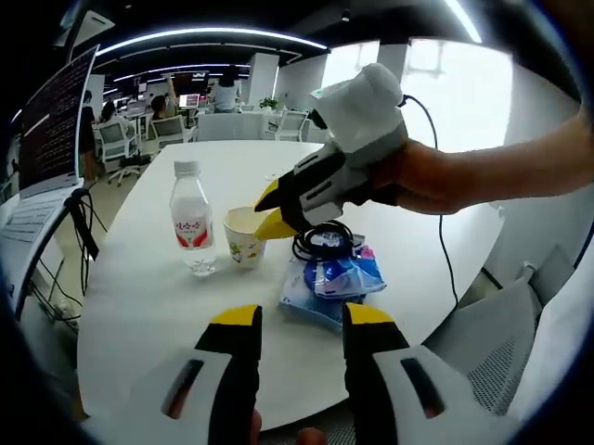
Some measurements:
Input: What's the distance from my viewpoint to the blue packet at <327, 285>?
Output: Looks like 253 millimeters.
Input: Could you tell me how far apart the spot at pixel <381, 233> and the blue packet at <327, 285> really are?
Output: Roughly 258 millimeters.
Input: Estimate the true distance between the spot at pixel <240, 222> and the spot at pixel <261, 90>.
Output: Around 6413 millimeters, point to point.
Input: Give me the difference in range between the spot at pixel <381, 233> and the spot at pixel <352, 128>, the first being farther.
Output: Just about 320 millimeters.
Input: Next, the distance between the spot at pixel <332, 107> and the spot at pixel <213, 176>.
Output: roughly 533 millimeters
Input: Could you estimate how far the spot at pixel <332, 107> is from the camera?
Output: Close to 124 millimeters.
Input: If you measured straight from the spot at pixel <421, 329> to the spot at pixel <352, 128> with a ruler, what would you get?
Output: Best guess: 302 millimeters.
